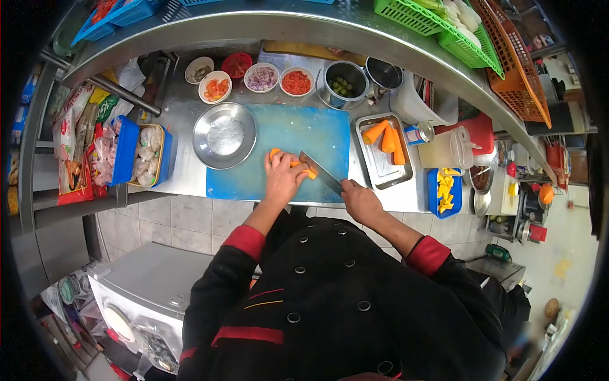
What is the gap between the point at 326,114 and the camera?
59.2 cm

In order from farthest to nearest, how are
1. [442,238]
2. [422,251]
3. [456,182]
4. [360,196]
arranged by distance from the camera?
[442,238], [456,182], [360,196], [422,251]

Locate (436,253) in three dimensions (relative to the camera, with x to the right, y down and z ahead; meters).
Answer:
(0.285, 0.137, 0.347)

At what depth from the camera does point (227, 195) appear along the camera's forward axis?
563 mm

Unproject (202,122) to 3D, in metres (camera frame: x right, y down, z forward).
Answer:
(-0.321, -0.210, 0.510)

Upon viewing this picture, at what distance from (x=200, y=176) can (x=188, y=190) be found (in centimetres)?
6.5

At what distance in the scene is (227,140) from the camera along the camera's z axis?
55.1cm

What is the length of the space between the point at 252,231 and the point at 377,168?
1.506ft

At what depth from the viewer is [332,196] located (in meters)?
0.609

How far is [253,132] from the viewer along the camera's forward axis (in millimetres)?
536

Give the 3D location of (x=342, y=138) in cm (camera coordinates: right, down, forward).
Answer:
(11.2, -16.8, 60.2)

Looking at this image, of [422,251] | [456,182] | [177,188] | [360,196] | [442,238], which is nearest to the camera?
[422,251]

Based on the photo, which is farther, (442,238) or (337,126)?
(442,238)

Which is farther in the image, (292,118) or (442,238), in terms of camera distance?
(442,238)

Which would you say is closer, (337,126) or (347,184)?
(347,184)

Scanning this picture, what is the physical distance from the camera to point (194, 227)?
138.0 centimetres

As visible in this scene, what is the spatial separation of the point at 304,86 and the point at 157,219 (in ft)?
5.195

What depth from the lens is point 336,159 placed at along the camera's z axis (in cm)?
60.3

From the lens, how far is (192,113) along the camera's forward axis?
1.759 feet

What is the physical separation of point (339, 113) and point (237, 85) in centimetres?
35.2

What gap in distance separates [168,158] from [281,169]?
397 millimetres

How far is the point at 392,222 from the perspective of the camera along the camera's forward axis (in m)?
0.413

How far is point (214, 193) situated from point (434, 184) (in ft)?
2.498
